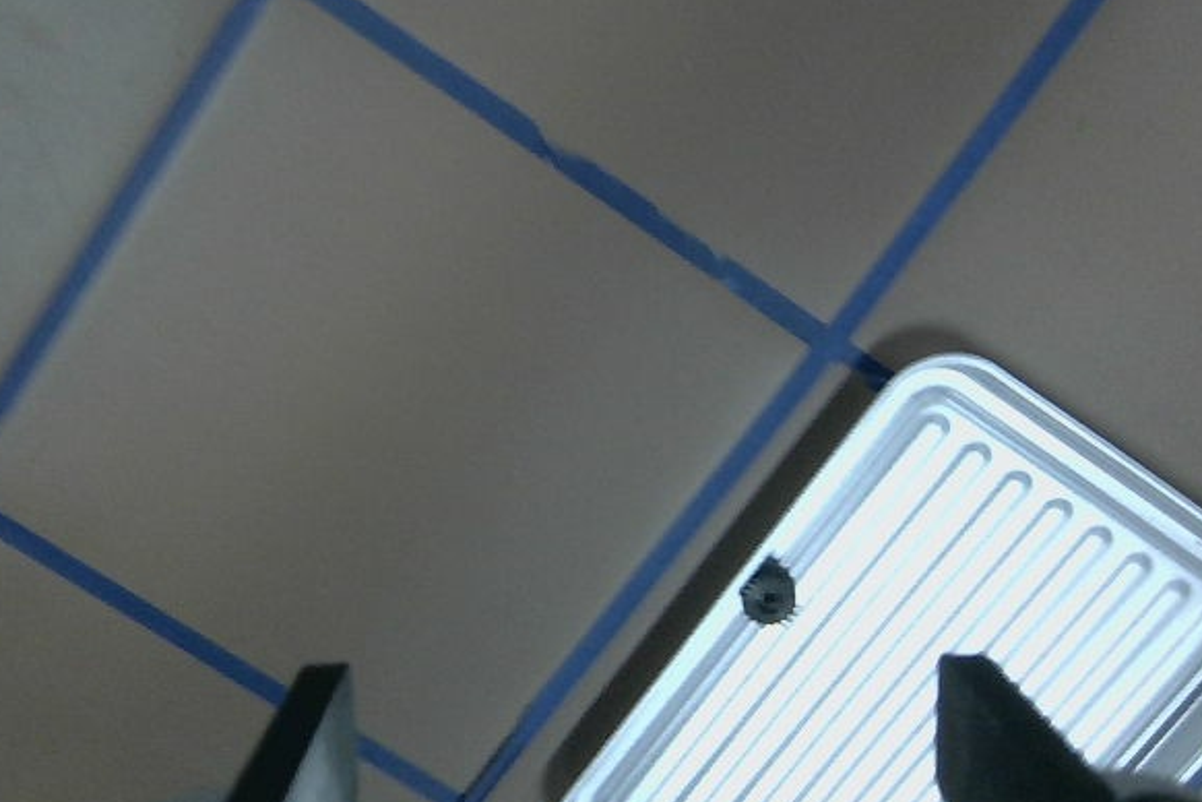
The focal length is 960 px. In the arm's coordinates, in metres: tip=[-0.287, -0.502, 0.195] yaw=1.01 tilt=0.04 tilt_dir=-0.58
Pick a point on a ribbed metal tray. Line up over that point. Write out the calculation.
Ribbed metal tray: at (969, 523)
Going straight down, the gripper lands at: (601, 409)
Error right in the picture ≈ 0.139 m
Error up in the picture ≈ -0.047 m
Picture right, in the arm's axes = (cos(yaw), sin(yaw)) = (cos(1.01), sin(1.01)) = (0.532, 0.847)
Picture up, in the arm's axes = (-sin(yaw), cos(yaw)) = (-0.847, 0.532)
Move = error right × picture right + error up × picture up = 0.139 × (0.532, 0.847) + (-0.047) × (-0.847, 0.532) = (0.114, 0.093) m
Target = tip + move = (-0.287, -0.502) + (0.114, 0.093) = (-0.173, -0.409) m
Length of the move = √(0.114² + 0.093²) = 0.147 m
Lined up to begin with (within 0.02 m)? 0.147 ≥ 0.02, so no
